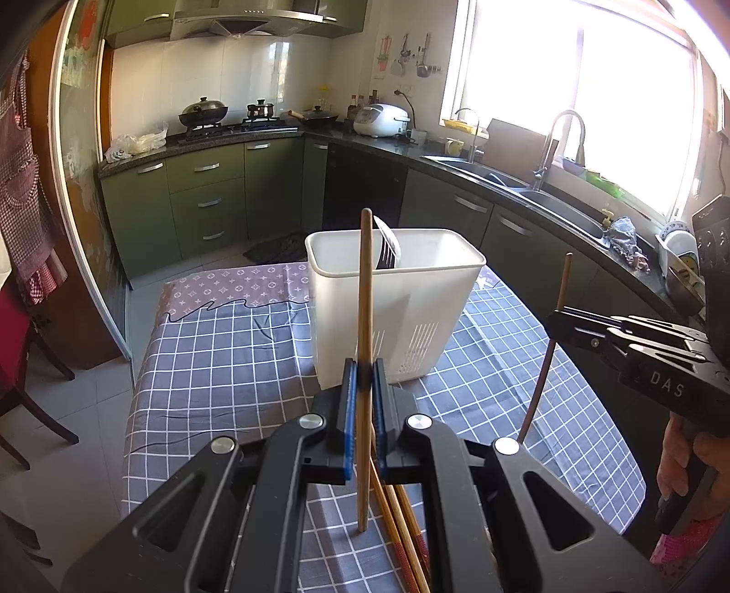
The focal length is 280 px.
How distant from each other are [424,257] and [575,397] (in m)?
0.30

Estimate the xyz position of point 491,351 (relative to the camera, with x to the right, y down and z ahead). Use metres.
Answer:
(0.179, 0.072, 0.356)

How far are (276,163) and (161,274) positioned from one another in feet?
3.35

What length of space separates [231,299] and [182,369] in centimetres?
13.6

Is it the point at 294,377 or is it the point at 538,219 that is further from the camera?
the point at 538,219

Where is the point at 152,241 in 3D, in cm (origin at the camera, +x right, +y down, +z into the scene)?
(-124.4, -33.8, 129.2)

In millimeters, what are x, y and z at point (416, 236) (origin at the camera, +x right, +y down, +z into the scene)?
(50, -58, 254)

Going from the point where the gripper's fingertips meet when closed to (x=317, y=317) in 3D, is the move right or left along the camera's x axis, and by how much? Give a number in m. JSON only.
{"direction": "left", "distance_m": 0.034}

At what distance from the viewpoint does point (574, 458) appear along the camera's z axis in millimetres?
224

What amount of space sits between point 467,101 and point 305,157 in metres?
1.07

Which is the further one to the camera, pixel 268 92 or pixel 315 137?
pixel 268 92

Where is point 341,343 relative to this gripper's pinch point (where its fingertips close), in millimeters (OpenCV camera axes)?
(-17, 2, 98)

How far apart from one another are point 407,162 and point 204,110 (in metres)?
1.22

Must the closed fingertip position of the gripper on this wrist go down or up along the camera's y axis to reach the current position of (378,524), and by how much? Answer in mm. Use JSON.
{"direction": "down", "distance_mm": 158}

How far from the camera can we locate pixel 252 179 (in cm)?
151.3

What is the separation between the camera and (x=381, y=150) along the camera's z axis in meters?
1.11

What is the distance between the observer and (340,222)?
5.163ft

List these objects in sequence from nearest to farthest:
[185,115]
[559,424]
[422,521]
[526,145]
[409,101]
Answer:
[422,521] → [559,424] → [526,145] → [185,115] → [409,101]

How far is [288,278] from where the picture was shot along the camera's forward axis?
1.427ft

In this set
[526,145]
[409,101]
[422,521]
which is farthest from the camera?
[409,101]

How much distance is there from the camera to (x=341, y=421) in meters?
0.08

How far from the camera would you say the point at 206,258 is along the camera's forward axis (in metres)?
1.63

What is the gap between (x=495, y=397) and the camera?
0.979 feet

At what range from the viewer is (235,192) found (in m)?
1.49

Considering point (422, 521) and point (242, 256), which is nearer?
point (422, 521)

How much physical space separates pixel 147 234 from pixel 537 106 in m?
2.25

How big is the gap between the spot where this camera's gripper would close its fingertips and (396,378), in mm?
178
